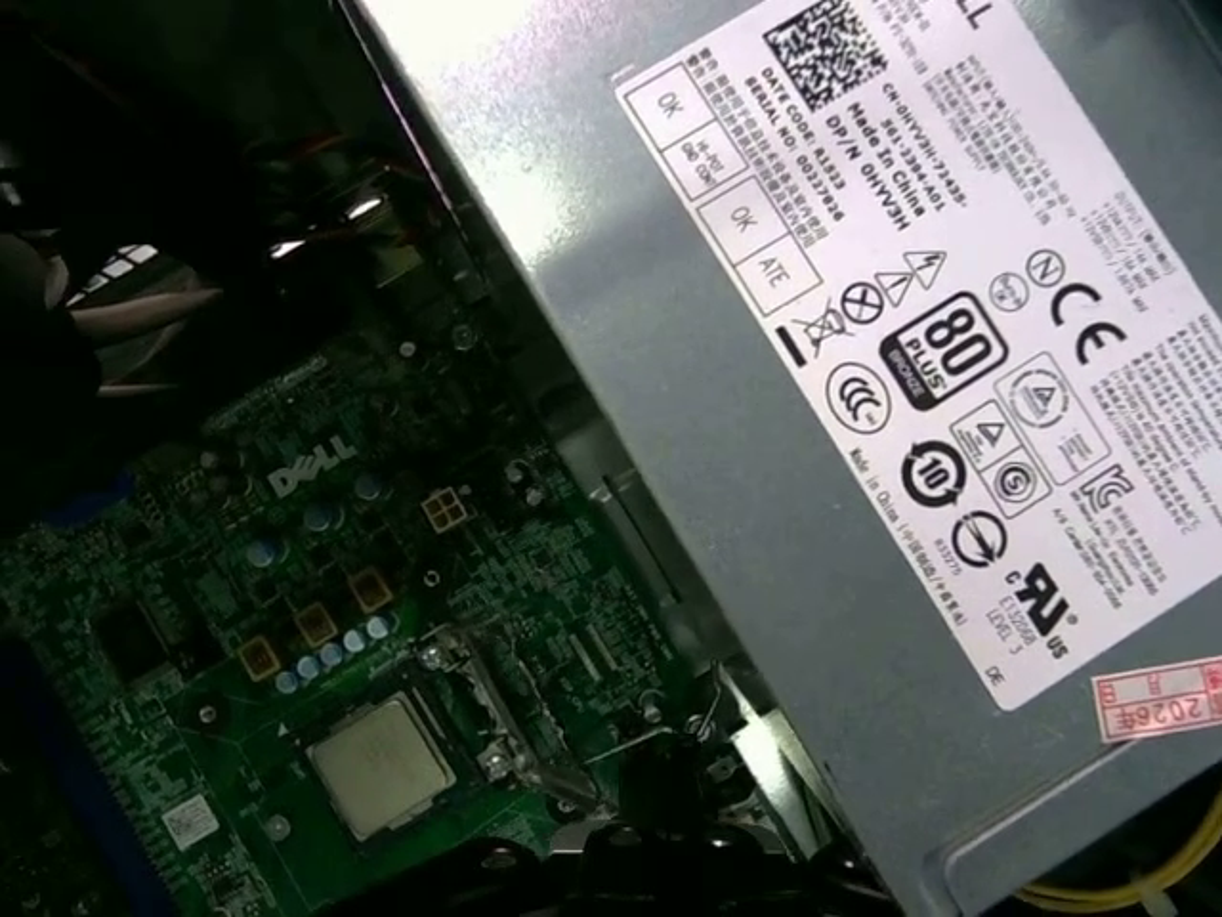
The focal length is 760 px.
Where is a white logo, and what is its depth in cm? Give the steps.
Position in the image: (308, 467)
Endpoints: (274, 487), (345, 445)
Size in pixels = sqrt((345 - 274)**2 + (487 - 445)**2) = 82 px
Actual size ~ 2.4 cm
Depth = focal length * actual size / size in pixels = 760 * 2.4 / 82 = 22.2 cm
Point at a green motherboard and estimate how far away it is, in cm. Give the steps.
Position in the image: (350, 640)
Endpoints: (110, 789), (588, 502)
Size in pixels = sqrt((588 - 110)**2 + (789 - 502)**2) = 558 px
Actual size ~ 16.0 cm
Depth = focal length * actual size / size in pixels = 760 * 16.0 / 558 = 21.8 cm
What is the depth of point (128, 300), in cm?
16.1
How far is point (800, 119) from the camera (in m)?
0.080
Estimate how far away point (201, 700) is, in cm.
21.6
